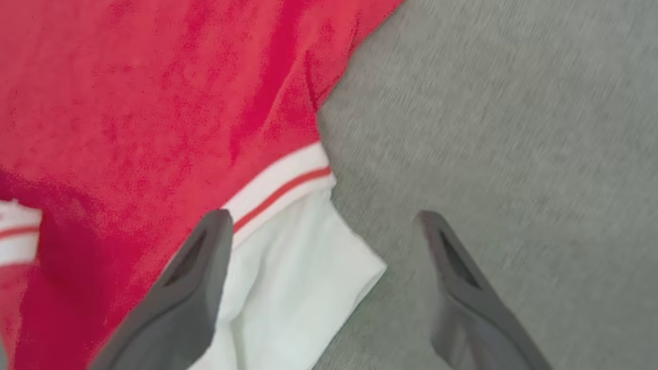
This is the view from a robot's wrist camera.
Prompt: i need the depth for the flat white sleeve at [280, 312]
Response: About 19.5 centimetres

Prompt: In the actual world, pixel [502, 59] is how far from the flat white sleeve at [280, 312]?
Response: About 14.6 centimetres

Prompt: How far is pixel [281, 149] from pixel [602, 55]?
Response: About 14.6 centimetres

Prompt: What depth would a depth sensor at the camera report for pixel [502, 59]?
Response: About 20.4 centimetres

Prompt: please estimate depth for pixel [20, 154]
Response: About 21.3 centimetres

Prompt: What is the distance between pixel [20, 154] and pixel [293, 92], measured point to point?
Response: About 13.4 centimetres

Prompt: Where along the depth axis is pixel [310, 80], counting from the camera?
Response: About 20.7 centimetres

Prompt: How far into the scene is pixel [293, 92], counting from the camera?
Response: About 20.4 centimetres

